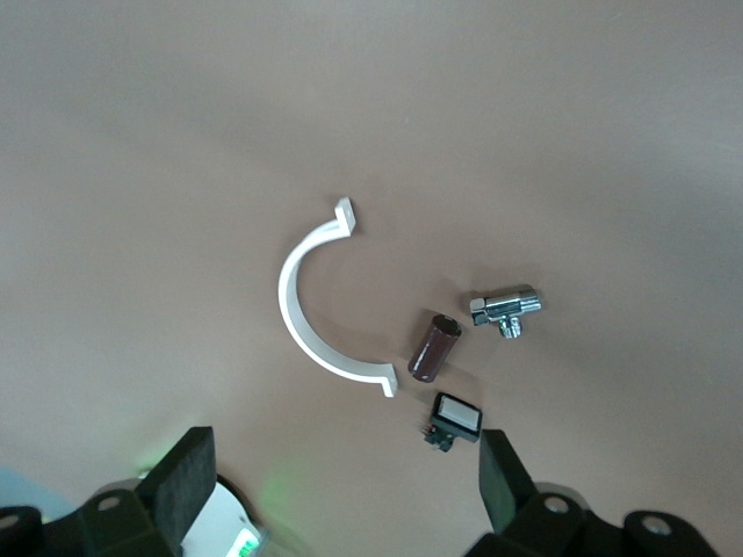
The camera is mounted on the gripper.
the small silver fitting vertical alignment error from the gripper axis, hand camera	Up 0.02 meters
the white curved bracket vertical alignment error from the gripper axis, hand camera	Up 0.09 meters
